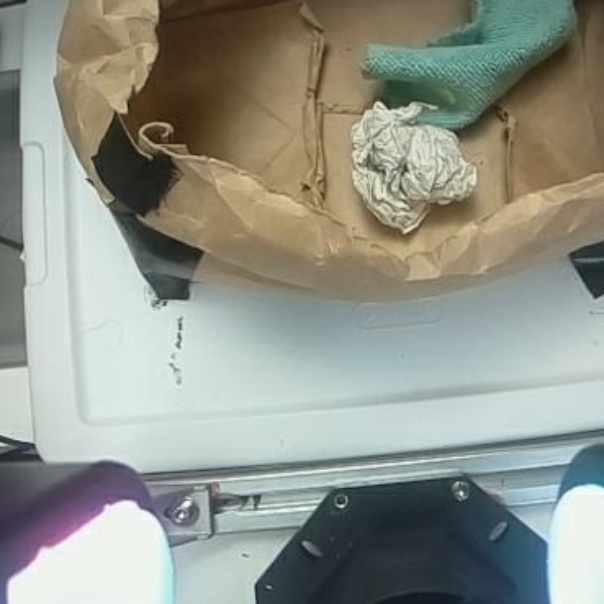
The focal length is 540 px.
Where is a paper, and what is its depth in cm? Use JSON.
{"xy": [406, 167], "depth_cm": 27.1}
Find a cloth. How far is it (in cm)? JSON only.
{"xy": [496, 20], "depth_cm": 28.0}
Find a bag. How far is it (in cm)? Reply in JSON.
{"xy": [265, 225], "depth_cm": 16.9}
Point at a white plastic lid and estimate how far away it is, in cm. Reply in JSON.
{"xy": [400, 347], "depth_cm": 28.8}
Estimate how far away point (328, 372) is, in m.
0.289
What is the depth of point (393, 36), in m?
0.303
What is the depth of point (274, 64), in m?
0.303
